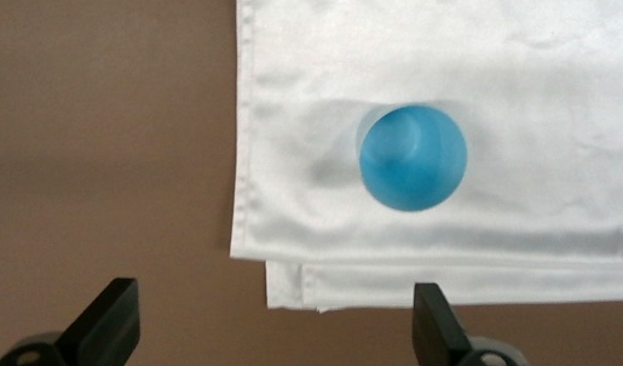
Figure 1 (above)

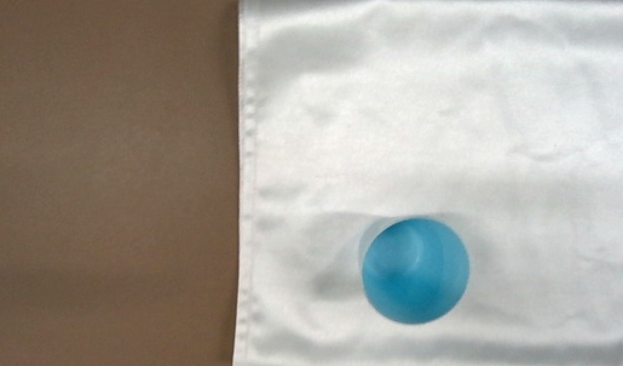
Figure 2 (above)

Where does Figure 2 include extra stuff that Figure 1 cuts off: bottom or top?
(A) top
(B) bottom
A
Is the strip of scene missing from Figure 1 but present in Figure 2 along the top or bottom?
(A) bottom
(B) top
B
